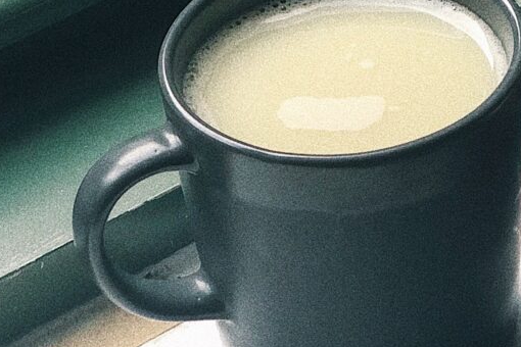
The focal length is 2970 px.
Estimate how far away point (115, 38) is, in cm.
86.8
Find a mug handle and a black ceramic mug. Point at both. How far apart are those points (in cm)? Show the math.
Mug handle: at (100, 211), depth ~ 73.0 cm
Black ceramic mug: at (335, 222), depth ~ 71.6 cm
Difference across the image ~ 5.9 cm
Depth difference = 73.0 - 71.6 = 1.4 cm
Distance = sqrt(difference across the image**2 + depth difference**2) = sqrt(5.9**2 + 1.4**2) = 6.1 cm
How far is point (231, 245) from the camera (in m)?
0.732
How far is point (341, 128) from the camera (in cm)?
73.6
